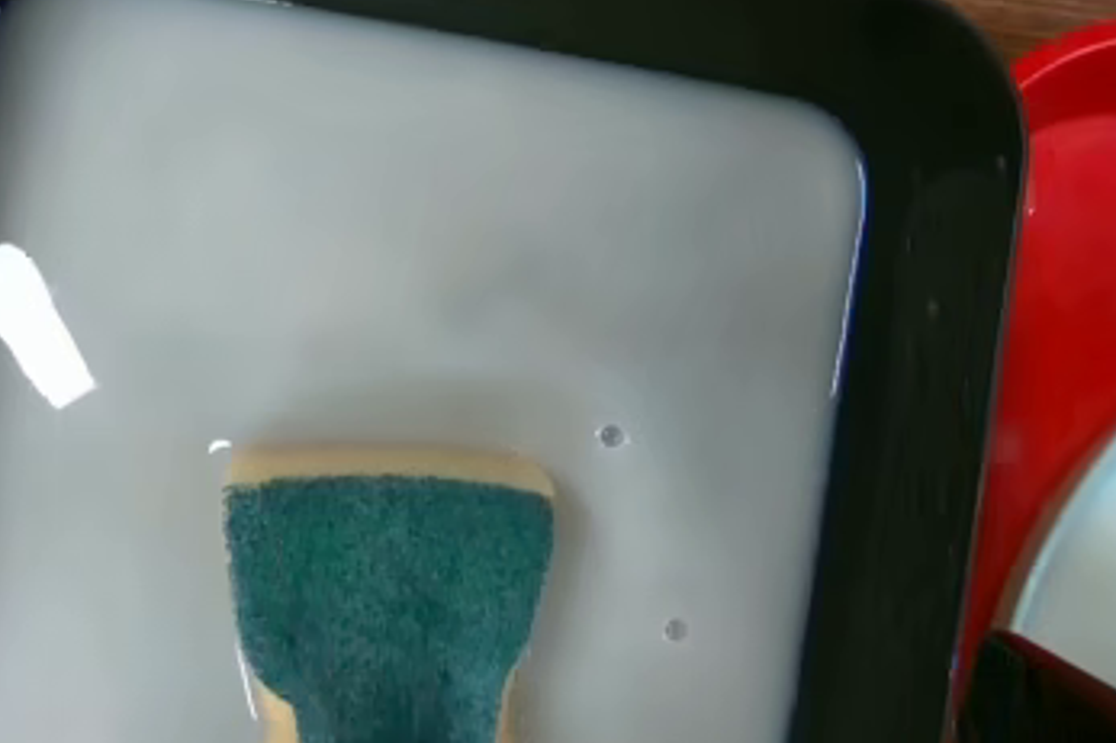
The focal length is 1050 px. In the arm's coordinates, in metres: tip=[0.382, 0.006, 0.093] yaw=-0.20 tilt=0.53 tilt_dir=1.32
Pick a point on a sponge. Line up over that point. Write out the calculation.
Sponge: pixel (390, 541)
Spot straight below the gripper: (418, 565)
Offset right in the image ≈ -0.005 m
Offset up in the image ≈ 0.004 m
Image right, in the arm's axes = (cos(yaw), sin(yaw)) = (cos(-0.20), sin(-0.20)) = (0.980, -0.199)
Image up, in the arm's axes = (-sin(yaw), cos(yaw)) = (0.199, 0.980)
Move = offset right · image right + offset up · image up = -0.005 · (0.980, -0.199) + 0.004 · (0.199, 0.980) = (-0.004, 0.005) m
New position = tip + move = (0.382, 0.006) + (-0.004, 0.005) = (0.378, 0.011) m
Distance to move = √((-0.004)² + 0.005²) = 0.006 m
Lined up before the move (within 0.02 m)? 0.006 < 0.02, so yes
